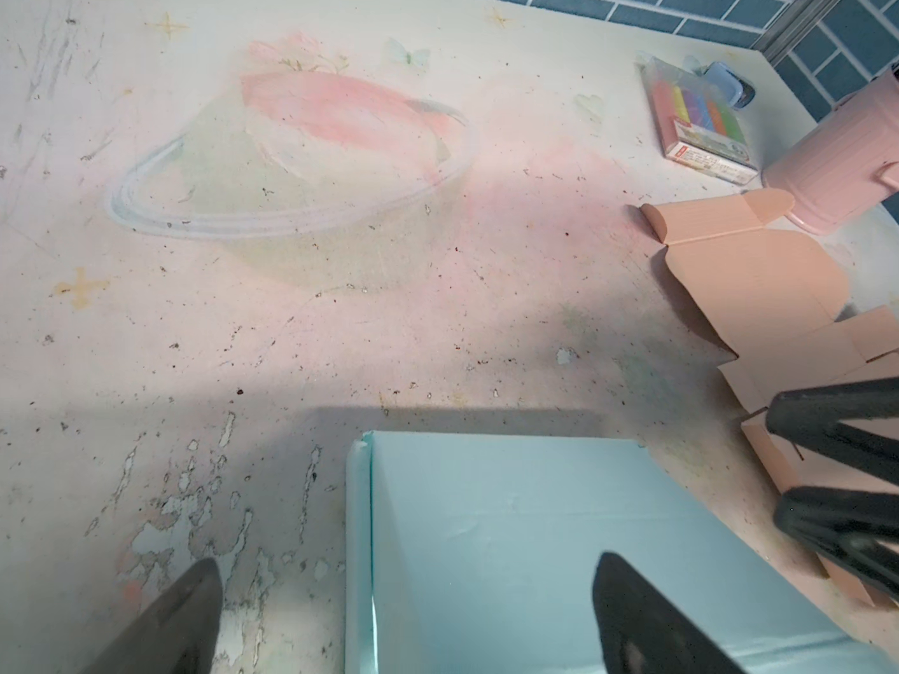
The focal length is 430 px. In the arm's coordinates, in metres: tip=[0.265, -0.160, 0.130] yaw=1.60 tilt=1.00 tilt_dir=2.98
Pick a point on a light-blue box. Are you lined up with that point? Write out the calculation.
Light-blue box: pixel (486, 521)
Spot straight below the gripper: (322, 581)
Gap right in the image ≈ 0.049 m
Gap up in the image ≈ 0.017 m
Image right, in the arm's axes = (cos(yaw), sin(yaw)) = (cos(1.60), sin(1.60)) = (-0.029, 1.000)
Image up, in the arm's axes = (-sin(yaw), cos(yaw)) = (-1.000, -0.029)
Move = gap right × image right + gap up × image up = 0.049 × (-0.029, 1.000) + 0.017 × (-1.000, -0.029) = (-0.018, 0.049) m
New position = tip + move = (0.265, -0.160) + (-0.018, 0.049) = (0.247, -0.111) m
Distance to move = √((-0.018)² + 0.049²) = 0.052 m
Lined up (within 0.02 m)? 0.052 ≥ 0.02, so no
